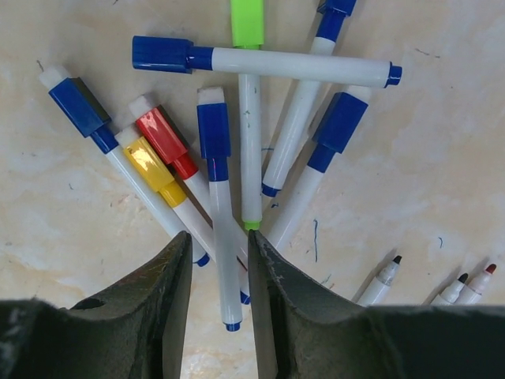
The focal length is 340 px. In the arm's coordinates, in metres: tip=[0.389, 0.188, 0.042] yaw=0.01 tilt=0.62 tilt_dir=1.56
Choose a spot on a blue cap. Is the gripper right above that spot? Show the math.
Blue cap: pixel (72, 95)
Where the gripper would land: (219, 232)
Error right in the image ≈ -0.061 m
Error up in the image ≈ 0.061 m
Image right, in the arm's axes = (cos(yaw), sin(yaw)) = (cos(0.01), sin(0.01)) = (1.000, 0.010)
Image up, in the arm's axes = (-sin(yaw), cos(yaw)) = (-0.010, 1.000)
Move = error right × image right + error up × image up = -0.061 × (1.000, 0.010) + 0.061 × (-0.010, 1.000) = (-0.062, 0.060) m
Target = tip + move = (0.389, 0.188) + (-0.062, 0.060) = (0.327, 0.248) m
Length of the move = √((-0.062)² + 0.060²) = 0.086 m
Lined up (within 0.02 m)? 0.086 ≥ 0.02, so no
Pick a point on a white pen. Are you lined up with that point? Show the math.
White pen: pixel (374, 295)
Where the gripper would land: (219, 232)
Error right in the image ≈ 0.082 m
Error up in the image ≈ -0.040 m
Image right, in the arm's axes = (cos(yaw), sin(yaw)) = (cos(0.01), sin(0.01)) = (1.000, 0.010)
Image up, in the arm's axes = (-sin(yaw), cos(yaw)) = (-0.010, 1.000)
Move = error right × image right + error up × image up = 0.082 × (1.000, 0.010) + (-0.040) × (-0.010, 1.000) = (0.082, -0.039) m
Target = tip + move = (0.389, 0.188) + (0.082, -0.039) = (0.471, 0.149) m
Length of the move = √(0.082² + (-0.039)²) = 0.091 m
Lined up (within 0.02 m)? 0.091 ≥ 0.02, so no
